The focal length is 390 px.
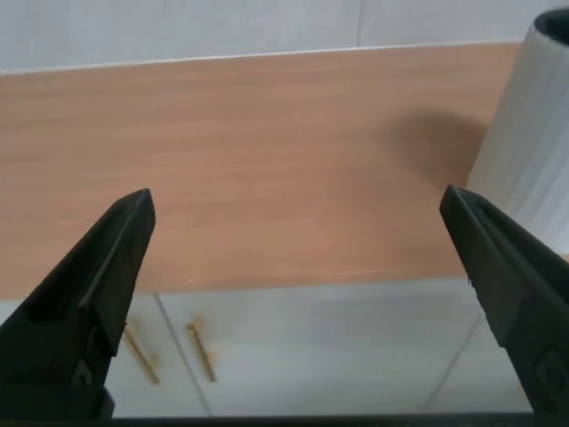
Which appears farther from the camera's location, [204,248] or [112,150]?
[112,150]

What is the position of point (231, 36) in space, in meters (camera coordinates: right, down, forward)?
(-0.110, -0.370, 0.795)

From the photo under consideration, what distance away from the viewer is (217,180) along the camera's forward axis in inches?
20.17

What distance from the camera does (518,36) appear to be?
32.88 inches

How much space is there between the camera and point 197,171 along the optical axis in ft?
1.734

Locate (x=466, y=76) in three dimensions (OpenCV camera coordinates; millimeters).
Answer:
(344, -259, 730)

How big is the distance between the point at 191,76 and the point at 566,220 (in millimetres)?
659

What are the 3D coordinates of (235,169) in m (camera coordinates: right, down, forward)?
(-0.068, -0.062, 0.531)

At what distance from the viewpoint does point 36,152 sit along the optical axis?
0.576 metres

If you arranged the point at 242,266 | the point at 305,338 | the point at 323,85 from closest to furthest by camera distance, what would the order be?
the point at 242,266
the point at 305,338
the point at 323,85

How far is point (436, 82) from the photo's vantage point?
2.340 ft

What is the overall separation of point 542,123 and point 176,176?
1.378 ft

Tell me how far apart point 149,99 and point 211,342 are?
44.9 cm

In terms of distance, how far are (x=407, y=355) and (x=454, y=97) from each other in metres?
0.436

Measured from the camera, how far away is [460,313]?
49.6 centimetres

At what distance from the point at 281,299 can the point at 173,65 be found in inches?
23.47

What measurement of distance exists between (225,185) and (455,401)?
2.246 feet

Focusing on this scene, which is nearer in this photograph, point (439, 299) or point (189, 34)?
point (439, 299)

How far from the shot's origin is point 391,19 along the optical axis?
2.616 feet

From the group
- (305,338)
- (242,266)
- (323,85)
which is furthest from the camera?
(323,85)

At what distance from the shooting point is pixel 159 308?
0.422 meters

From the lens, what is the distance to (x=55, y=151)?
1.892 ft
